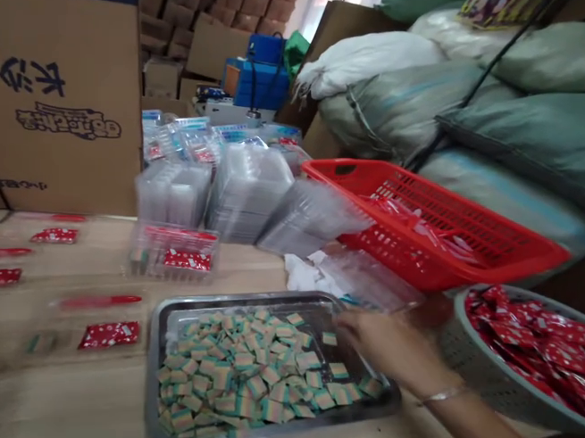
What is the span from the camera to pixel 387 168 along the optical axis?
2.821 ft

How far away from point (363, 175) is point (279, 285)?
1.626 ft

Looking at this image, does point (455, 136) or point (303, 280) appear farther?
point (455, 136)

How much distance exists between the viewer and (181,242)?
1.480 feet

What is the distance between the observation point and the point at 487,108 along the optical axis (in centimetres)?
76.4

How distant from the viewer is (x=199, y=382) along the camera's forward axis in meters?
0.325

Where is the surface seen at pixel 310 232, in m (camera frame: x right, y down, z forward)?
(0.029, 0.031, 0.543)

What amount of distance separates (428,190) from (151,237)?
710 mm

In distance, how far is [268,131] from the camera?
36.05 inches

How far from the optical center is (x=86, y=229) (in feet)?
1.522

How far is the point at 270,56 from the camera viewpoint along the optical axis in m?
1.441

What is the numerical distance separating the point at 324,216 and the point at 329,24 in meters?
1.204

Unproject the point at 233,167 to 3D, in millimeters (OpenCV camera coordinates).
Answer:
(-97, -113, 456)

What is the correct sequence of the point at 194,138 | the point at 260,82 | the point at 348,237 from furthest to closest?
the point at 260,82 > the point at 194,138 > the point at 348,237

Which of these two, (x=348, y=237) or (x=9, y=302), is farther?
(x=348, y=237)

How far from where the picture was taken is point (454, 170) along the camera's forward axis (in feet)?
2.773

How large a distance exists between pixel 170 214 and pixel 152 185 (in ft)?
0.248

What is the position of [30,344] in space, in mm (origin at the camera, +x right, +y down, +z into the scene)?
(-310, 202, 284)

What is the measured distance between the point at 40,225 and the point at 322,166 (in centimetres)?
64.0

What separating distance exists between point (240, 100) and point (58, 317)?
1604 mm

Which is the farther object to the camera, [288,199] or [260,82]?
[260,82]

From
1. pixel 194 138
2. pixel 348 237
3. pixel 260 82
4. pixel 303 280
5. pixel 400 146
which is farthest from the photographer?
pixel 260 82

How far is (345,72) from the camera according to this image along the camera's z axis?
1.053 metres
